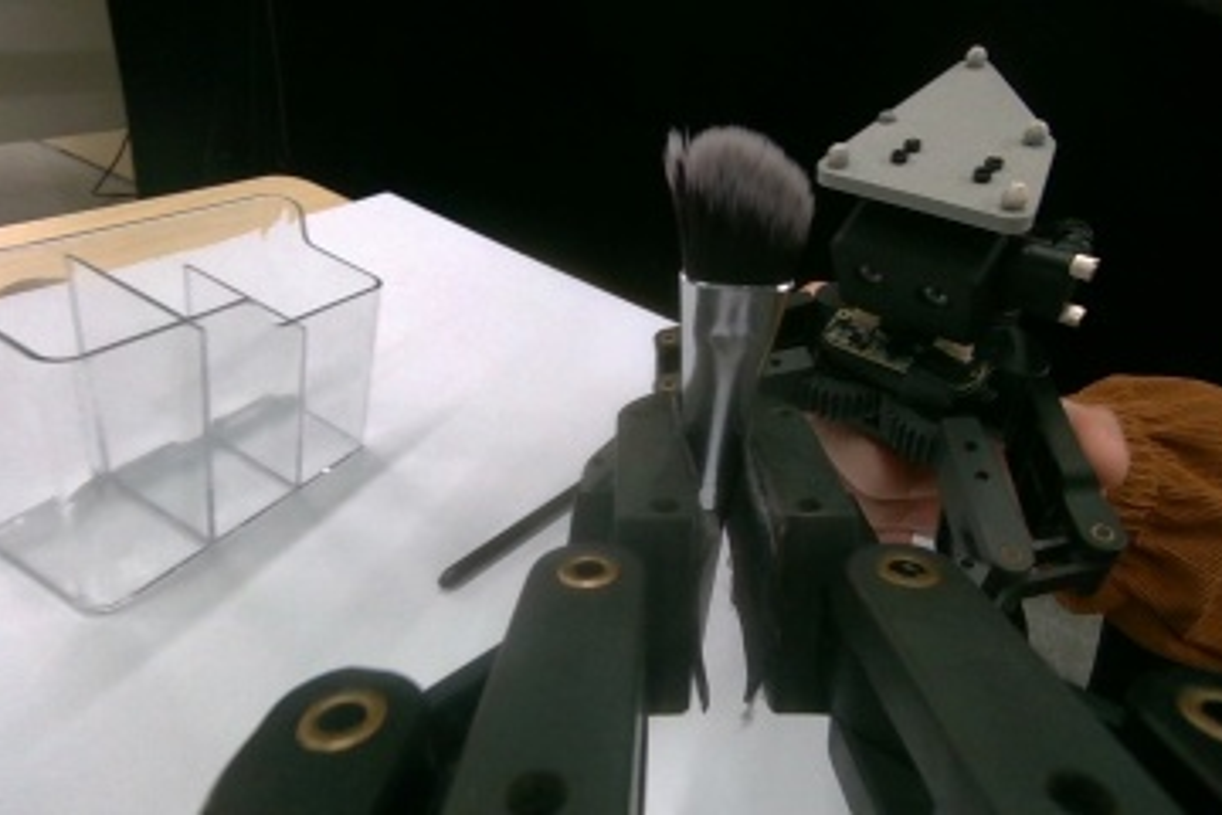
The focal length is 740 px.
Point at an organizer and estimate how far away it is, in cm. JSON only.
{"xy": [147, 348], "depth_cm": 20.6}
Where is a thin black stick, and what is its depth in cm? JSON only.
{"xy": [497, 548], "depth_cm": 30.7}
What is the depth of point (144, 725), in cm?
21.6
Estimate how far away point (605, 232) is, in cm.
100.0
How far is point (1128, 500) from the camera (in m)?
0.271
